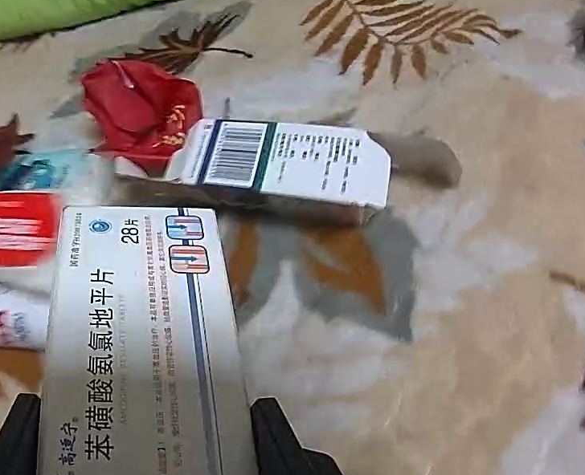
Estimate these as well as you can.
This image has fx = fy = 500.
- Along the viewing direction, how far away is pixel (461, 164) in mm? Digits only.
= 224
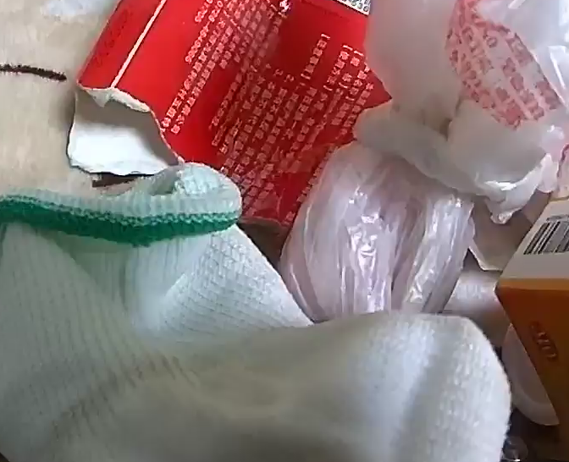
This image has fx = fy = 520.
- Along the viewing direction, how far away is pixel (129, 66) in mm? Digits only.
= 103
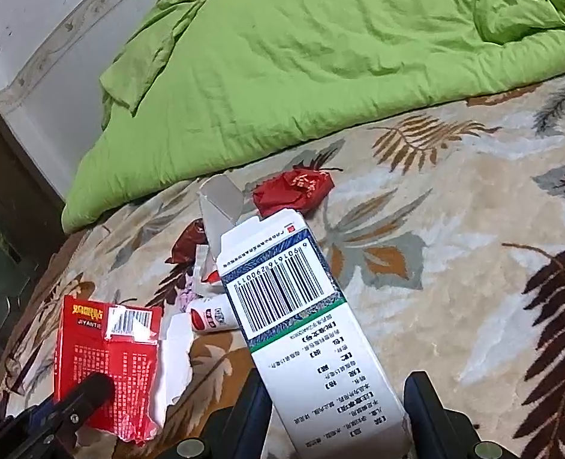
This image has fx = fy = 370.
- Along the viewing direction, how far away is pixel (496, 373) in mm? Digits only.
= 160
